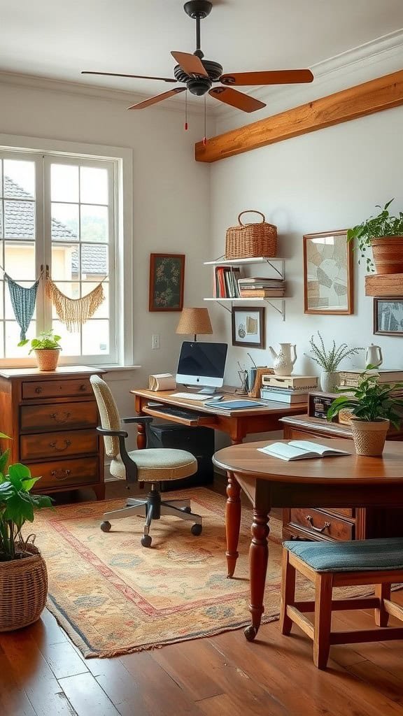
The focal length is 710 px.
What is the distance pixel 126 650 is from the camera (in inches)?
108

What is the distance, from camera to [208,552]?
3857 millimetres

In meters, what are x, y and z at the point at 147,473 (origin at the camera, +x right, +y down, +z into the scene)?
(-0.30, 0.66, 4.03)

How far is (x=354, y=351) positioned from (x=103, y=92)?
266 centimetres

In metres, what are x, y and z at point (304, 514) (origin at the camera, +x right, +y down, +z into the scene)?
(0.55, 0.84, 3.77)

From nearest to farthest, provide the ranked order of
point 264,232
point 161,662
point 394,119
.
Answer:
point 161,662 → point 394,119 → point 264,232

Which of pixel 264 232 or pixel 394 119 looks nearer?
pixel 394 119

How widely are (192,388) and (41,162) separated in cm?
200

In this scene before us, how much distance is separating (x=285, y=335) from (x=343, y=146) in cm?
135

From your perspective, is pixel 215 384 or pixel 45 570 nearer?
pixel 45 570

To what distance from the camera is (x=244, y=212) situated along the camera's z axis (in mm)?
5172

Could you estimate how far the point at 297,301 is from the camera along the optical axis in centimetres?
491

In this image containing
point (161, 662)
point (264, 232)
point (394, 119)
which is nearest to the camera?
point (161, 662)

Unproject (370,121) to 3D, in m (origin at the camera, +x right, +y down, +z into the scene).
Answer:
(1.00, -1.41, 4.21)

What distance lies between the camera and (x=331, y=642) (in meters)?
2.64

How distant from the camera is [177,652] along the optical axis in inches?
108

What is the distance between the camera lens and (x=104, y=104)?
17.3 ft

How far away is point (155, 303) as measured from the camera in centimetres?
563

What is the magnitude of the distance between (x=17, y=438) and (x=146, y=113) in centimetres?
267

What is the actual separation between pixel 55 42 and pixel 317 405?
2.67m

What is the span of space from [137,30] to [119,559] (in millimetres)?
2956

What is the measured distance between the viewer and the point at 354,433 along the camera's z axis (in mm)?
3004

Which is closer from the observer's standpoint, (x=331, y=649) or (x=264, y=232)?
(x=331, y=649)
